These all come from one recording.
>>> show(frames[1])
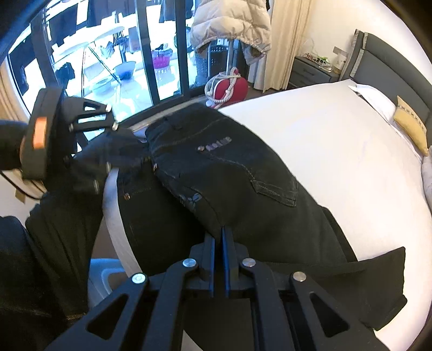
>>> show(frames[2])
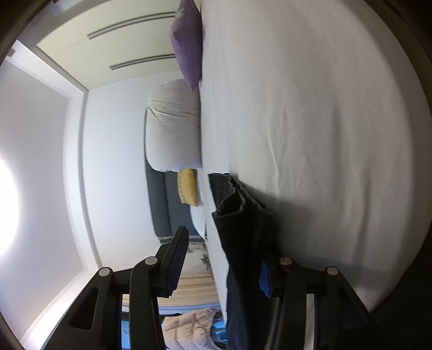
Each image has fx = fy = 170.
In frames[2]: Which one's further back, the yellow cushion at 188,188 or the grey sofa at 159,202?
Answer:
the grey sofa
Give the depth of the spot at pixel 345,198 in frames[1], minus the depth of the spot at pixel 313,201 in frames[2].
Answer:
16.3 cm
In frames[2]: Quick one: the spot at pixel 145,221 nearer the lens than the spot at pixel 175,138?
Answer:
no
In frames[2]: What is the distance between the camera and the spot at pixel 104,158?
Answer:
202.7 cm
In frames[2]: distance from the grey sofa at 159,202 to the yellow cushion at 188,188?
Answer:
76.5 cm
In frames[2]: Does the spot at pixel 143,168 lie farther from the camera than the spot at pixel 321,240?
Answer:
yes
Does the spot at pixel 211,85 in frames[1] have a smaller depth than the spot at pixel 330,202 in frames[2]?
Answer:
no
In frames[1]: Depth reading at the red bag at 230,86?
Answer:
98.2 cm
